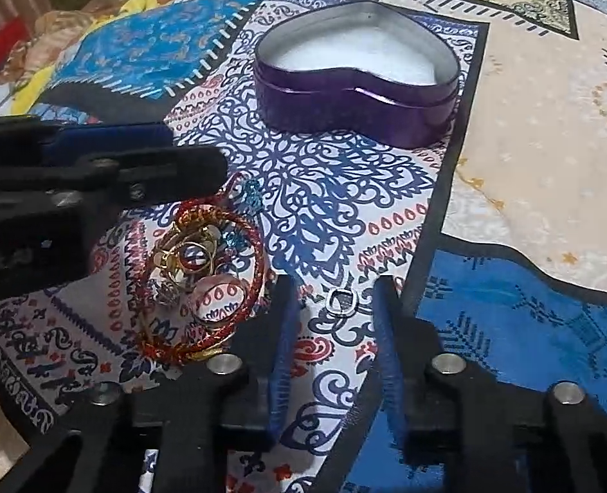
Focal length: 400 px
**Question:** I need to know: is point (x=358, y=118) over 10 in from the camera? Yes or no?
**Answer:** no

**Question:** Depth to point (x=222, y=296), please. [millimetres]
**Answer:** 141

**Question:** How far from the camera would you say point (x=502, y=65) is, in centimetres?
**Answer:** 20.7

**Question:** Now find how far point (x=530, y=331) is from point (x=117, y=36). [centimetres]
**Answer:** 38.2

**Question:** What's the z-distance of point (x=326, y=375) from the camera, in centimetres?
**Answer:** 11.1

